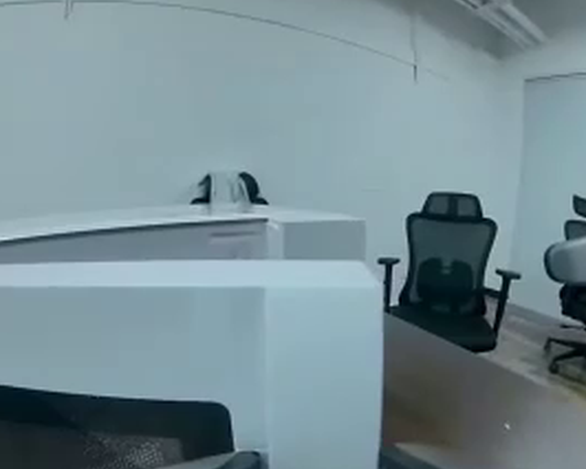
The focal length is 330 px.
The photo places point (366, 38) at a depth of 2.37 m.
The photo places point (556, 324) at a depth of 2.65 m.
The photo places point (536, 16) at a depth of 2.79 m.
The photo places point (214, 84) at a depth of 1.92 m.
